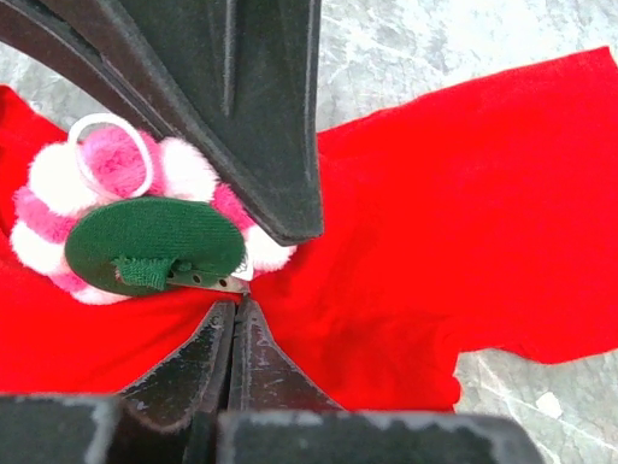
**Question:** What's the length of the vector from the surface at (423, 200) to the surface at (617, 228)? Reply in plain English.
**Answer:** Roughly 9.0cm.

**Question:** What's the length of the vector from the surface at (276, 94) to the surface at (225, 309)? Reply in plain English.
**Answer:** Roughly 5.5cm.

**Question:** What's the length of the vector from the surface at (559, 422) to the surface at (180, 183)? Reply in plain English.
**Answer:** Roughly 19.3cm.

**Question:** Tell me how far into the scene the surface at (180, 183) sits, measured from the camera. Reply in plain English.
**Answer:** Around 11.6cm.

**Question:** How far off is the surface at (386, 130) from whoever took this picture? Reply in plain English.
**Answer:** Roughly 27.8cm.

**Question:** Estimate the distance from the camera to the surface at (225, 309). Reply in plain English.
**Answer:** Maybe 13.0cm.

**Question:** the depth at the surface at (617, 228)? Reply in plain English.
**Answer:** Roughly 25.8cm from the viewpoint.

**Question:** Is distance camera to the surface at (276, 94) smaller than 23cm? Answer yes or no.
**Answer:** yes

